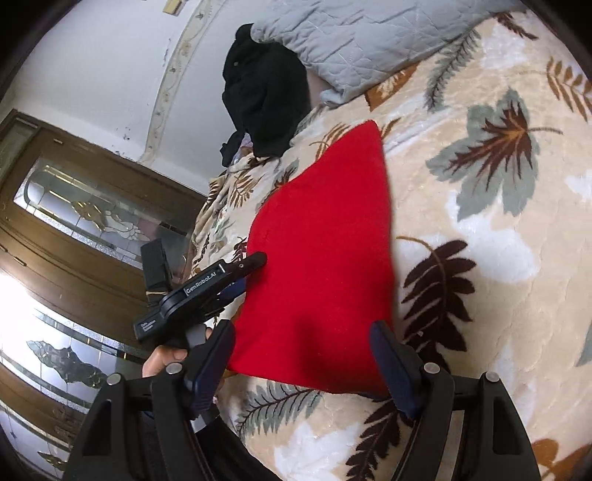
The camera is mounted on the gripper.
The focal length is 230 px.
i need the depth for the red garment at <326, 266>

Approx. 0.21m.

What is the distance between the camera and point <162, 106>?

Approx. 0.79m.

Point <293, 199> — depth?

Approx. 0.28m.

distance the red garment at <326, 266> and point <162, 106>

Approx. 1.20m.

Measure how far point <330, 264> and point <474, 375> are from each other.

Approx. 0.16m.

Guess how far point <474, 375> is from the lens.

Approx. 0.09m.

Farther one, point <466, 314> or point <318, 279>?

Point <318, 279>.

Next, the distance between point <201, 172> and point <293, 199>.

Approx. 1.24m.

